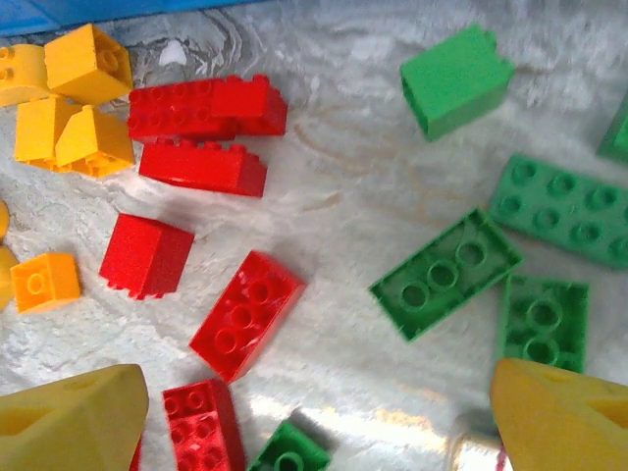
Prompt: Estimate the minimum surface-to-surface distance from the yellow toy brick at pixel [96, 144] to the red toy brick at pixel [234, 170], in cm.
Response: ~3 centimeters

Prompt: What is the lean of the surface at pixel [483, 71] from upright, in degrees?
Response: ~89°

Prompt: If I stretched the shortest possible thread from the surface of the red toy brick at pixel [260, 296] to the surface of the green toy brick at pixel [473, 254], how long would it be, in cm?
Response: ~3 centimeters

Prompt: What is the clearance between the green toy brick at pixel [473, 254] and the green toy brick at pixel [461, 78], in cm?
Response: ~4 centimeters

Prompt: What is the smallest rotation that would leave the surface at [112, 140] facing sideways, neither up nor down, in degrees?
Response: ~1°

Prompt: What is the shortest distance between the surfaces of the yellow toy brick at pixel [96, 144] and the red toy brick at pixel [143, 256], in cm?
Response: ~4 centimeters

